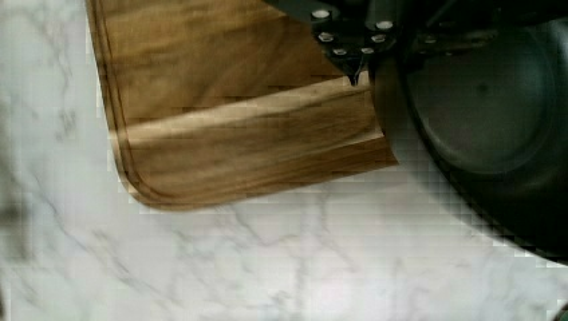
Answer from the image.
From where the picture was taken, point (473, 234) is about 14.5 inches away.
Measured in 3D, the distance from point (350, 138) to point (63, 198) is 10.7 inches.
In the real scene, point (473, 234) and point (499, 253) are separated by 1.0 inches, point to point.
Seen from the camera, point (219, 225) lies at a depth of 14.9 inches.
